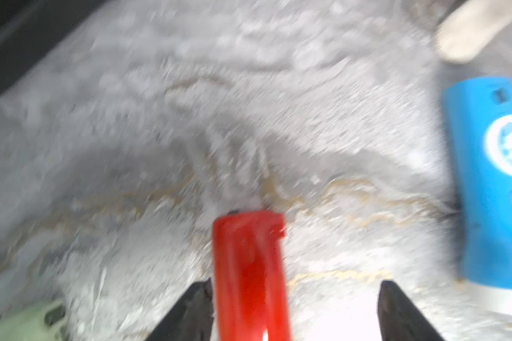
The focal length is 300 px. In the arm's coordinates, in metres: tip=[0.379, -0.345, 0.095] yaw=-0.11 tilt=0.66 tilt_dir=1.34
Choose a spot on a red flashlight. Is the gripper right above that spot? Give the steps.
Red flashlight: pixel (249, 295)
Spot straight below the gripper: (285, 261)
Gap right in the image ≈ -0.017 m
Gap up in the image ≈ -0.012 m
Image right, in the arm's axes = (cos(yaw), sin(yaw)) = (cos(-0.11), sin(-0.11)) = (0.994, -0.110)
Image up, in the arm's axes = (-sin(yaw), cos(yaw)) = (0.110, 0.994)
Move = gap right × image right + gap up × image up = -0.017 × (0.994, -0.110) + (-0.012) × (0.110, 0.994) = (-0.018, -0.010) m
Goal = tip + move = (0.379, -0.345) + (-0.018, -0.010) = (0.361, -0.355) m
Distance to move = √((-0.018)² + (-0.010)²) = 0.021 m
Lined up (within 0.02 m)? 0.021 ≥ 0.02, so no
